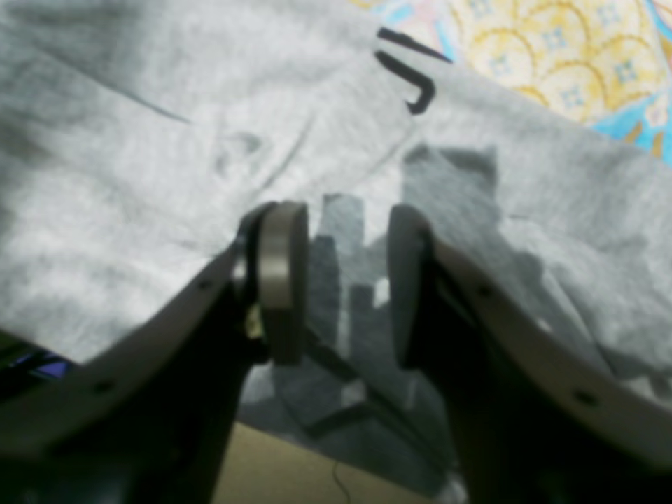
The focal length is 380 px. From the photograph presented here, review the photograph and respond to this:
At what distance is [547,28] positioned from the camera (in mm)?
183

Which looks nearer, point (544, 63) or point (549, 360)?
point (549, 360)

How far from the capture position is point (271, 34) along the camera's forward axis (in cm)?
17.4

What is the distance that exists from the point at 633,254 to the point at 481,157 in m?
0.088

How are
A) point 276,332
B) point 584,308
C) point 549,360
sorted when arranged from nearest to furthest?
1. point 549,360
2. point 276,332
3. point 584,308

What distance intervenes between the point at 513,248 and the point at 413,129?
2.79 inches

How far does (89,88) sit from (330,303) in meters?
0.147

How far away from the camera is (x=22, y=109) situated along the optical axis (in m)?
0.172

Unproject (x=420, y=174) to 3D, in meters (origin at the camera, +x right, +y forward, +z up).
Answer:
(0.037, 0.168, 0.034)

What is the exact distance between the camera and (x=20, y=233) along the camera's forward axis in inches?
7.27

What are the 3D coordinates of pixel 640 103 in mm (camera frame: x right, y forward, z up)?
(153, 188, 75)

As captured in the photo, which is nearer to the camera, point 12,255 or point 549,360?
point 549,360

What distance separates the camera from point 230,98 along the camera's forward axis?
0.181m

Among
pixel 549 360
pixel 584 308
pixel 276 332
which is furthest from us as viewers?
pixel 584 308

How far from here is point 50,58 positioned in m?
0.173

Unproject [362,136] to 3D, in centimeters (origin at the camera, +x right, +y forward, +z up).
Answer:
(1.3, 17.7, 5.3)

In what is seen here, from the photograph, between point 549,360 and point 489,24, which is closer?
point 549,360

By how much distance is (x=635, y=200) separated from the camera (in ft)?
0.595

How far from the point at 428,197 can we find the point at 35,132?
0.179 m

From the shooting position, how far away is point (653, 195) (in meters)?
0.180

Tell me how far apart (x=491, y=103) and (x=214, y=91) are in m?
0.131

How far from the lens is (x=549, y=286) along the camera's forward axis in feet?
0.530

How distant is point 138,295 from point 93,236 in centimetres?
3.5
